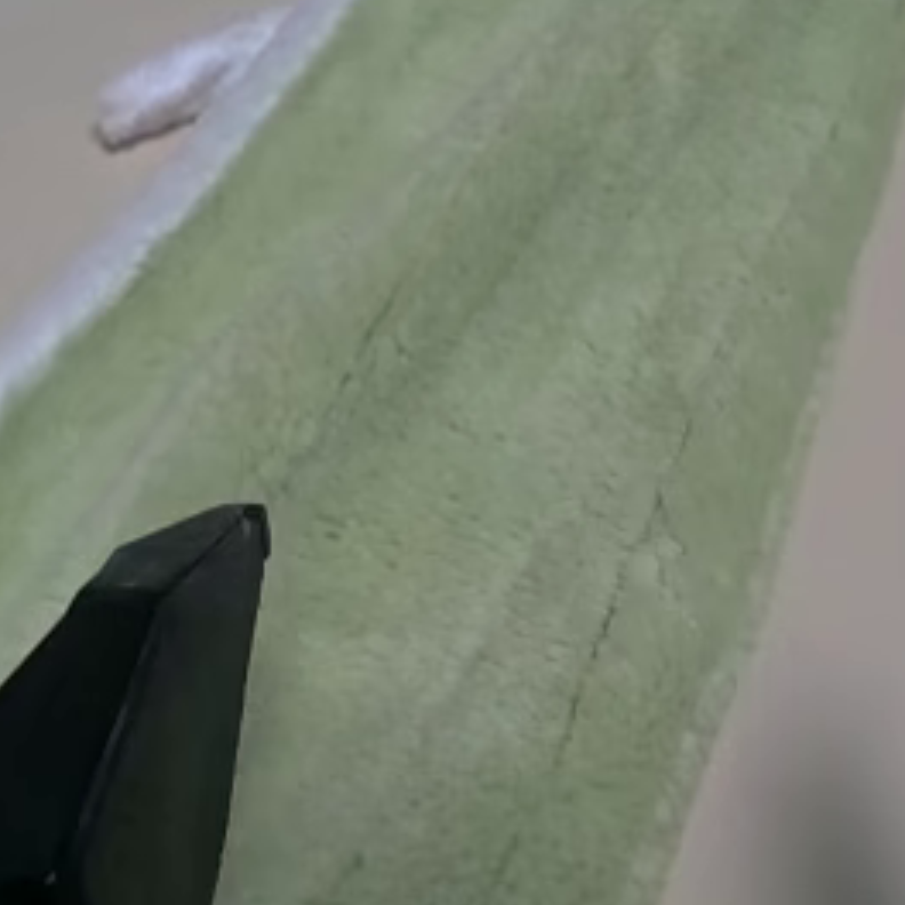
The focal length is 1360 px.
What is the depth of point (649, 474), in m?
0.18
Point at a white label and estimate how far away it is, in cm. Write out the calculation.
Location: (183, 80)
Edges: (93, 125), (262, 49)
Size in pixels = √((262 − 93)² + (125 − 49)²) = 185 px
Actual size ≈ 3.5 cm
Distance = focal length × actual size / size in pixels = 1360 × 3.5 / 185 = 25.7 cm
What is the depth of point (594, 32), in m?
0.24
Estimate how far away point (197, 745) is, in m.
0.10
